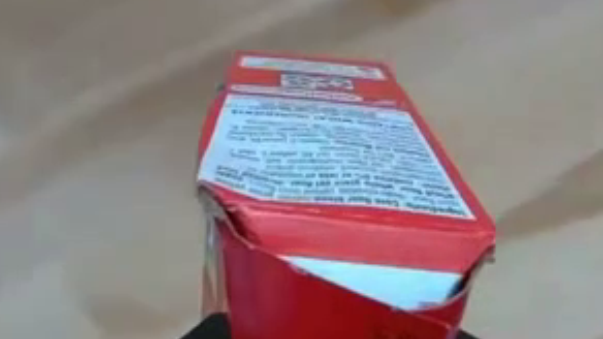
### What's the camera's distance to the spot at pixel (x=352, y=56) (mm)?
roughly 239 mm

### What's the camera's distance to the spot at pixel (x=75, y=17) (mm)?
roughly 219 mm

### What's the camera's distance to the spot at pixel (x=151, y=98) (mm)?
roughly 230 mm

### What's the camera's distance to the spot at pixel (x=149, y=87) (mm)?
roughly 229 mm

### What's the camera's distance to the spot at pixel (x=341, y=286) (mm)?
roughly 76 mm

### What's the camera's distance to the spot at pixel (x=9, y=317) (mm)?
roughly 242 mm

